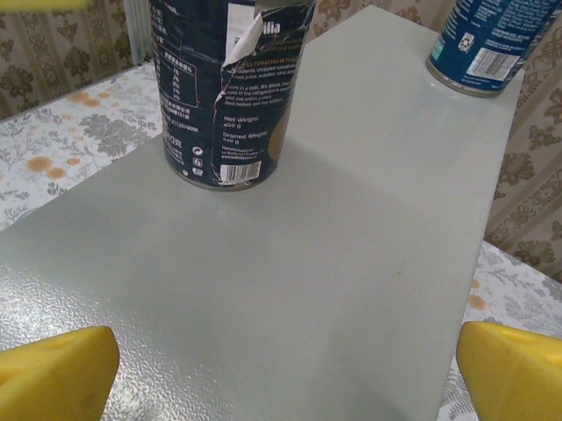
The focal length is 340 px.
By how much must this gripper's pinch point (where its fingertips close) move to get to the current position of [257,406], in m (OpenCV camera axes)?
(-0.011, 0.041, 0.040)

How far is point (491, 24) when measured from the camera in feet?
0.954

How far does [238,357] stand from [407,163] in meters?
0.181

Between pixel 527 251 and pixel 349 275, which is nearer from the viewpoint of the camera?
pixel 349 275

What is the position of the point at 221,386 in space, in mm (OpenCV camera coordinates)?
(-25, 70, 135)

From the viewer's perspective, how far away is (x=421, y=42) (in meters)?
0.401

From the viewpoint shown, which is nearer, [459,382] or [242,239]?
[242,239]

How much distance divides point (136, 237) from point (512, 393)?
0.159 meters

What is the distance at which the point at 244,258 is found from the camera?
0.175 meters

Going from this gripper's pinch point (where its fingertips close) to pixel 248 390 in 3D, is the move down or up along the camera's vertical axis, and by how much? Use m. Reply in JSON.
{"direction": "down", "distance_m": 0.037}

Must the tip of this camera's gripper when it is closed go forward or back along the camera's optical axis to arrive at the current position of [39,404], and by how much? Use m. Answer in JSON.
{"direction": "back", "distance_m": 0.027}

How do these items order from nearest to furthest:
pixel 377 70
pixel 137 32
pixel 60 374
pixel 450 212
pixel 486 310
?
pixel 60 374 → pixel 450 212 → pixel 377 70 → pixel 486 310 → pixel 137 32

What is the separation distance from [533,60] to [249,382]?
611 mm

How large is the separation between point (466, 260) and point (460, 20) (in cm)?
23.7

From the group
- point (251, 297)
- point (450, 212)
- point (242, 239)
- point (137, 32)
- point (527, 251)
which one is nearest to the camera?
point (251, 297)

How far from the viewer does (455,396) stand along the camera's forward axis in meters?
0.495

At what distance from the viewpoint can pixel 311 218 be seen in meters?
0.200

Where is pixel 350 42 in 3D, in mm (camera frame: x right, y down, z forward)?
(72, -179, 364)

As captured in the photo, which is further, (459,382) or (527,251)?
(527,251)

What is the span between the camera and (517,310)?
24.02 inches

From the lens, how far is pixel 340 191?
0.219 metres

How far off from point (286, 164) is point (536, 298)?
2.151ft

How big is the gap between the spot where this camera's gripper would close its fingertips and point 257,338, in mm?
62

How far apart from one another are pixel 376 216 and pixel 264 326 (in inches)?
3.91

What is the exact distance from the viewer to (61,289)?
0.484 ft

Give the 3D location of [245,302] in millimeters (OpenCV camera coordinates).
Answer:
(-18, 43, 160)

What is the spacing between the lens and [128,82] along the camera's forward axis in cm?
83.0
